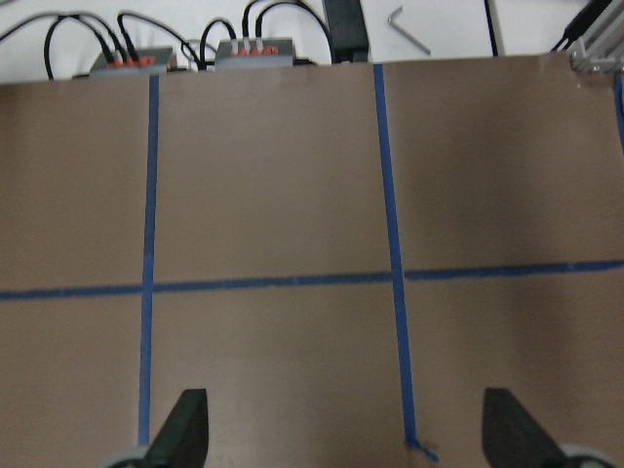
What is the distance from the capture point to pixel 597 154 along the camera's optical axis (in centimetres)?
46.1

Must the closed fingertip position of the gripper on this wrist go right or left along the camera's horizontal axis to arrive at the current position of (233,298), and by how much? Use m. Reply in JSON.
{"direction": "left", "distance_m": 0.090}

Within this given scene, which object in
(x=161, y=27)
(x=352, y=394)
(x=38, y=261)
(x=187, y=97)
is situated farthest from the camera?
(x=161, y=27)

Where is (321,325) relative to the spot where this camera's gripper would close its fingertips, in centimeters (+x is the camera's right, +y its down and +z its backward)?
(-0.6, 2.6, -26.4)

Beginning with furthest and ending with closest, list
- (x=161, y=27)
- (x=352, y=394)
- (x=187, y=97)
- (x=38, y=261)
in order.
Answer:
1. (x=161, y=27)
2. (x=187, y=97)
3. (x=38, y=261)
4. (x=352, y=394)

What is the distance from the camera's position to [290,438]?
404 mm

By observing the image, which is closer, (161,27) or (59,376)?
(59,376)

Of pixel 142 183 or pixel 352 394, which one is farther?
pixel 142 183

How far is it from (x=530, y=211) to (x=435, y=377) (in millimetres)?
189

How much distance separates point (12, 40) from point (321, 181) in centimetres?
43.0

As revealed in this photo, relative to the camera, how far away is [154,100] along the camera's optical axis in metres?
0.477

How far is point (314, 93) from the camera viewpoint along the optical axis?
47.7 cm

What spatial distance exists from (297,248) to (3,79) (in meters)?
0.428

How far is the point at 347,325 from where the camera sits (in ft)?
1.393

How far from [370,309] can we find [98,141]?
1.065 ft

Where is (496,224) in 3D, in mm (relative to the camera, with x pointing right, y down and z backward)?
(179, -11, -445)

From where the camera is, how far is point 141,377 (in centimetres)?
41.5

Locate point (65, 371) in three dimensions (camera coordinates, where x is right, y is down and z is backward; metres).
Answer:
(-0.230, 0.126, -0.417)

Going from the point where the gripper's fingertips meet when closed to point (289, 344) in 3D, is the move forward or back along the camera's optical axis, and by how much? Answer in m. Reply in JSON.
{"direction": "forward", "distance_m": 0.261}

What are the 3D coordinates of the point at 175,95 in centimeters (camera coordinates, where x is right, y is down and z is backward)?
(-14.6, -14.9, -47.9)

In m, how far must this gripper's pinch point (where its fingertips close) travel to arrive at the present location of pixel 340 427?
0.270

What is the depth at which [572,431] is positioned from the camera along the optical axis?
403mm

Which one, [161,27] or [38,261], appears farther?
[161,27]

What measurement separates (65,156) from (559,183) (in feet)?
1.649

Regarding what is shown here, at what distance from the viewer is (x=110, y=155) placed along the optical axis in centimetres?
46.4

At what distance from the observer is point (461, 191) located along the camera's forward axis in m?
0.453

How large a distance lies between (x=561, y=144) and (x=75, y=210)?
0.496 m
